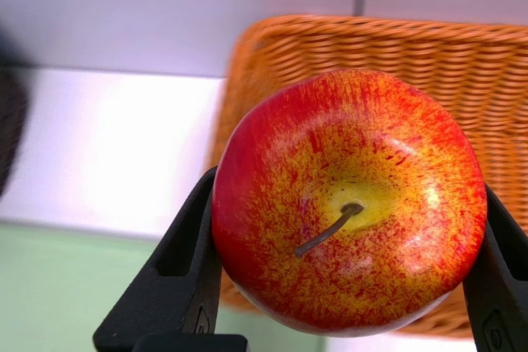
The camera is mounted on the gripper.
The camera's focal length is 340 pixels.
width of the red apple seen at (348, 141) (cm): 6.7
